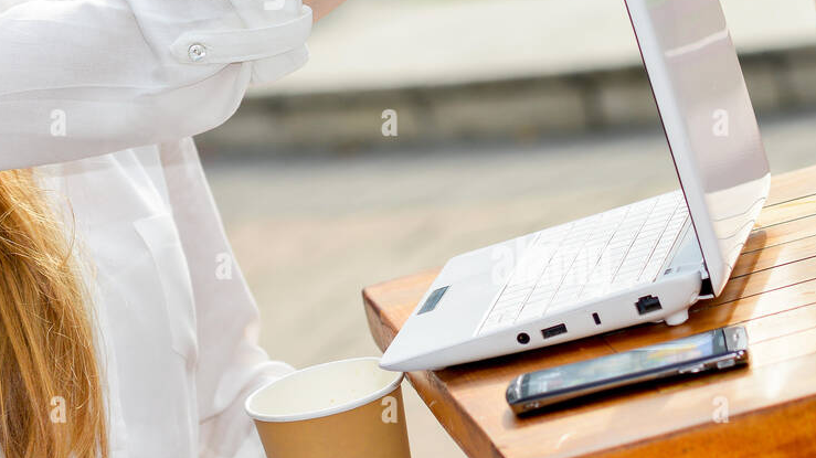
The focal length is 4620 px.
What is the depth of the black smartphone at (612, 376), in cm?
236.0
